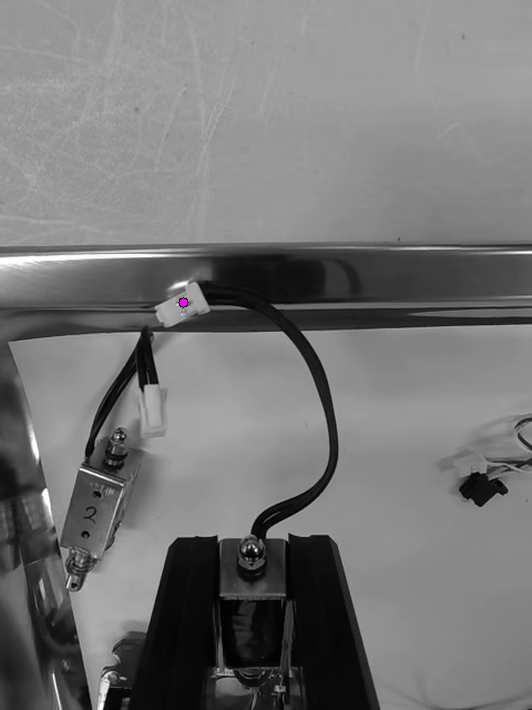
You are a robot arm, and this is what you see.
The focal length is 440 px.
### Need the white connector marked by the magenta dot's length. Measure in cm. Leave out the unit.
1.0

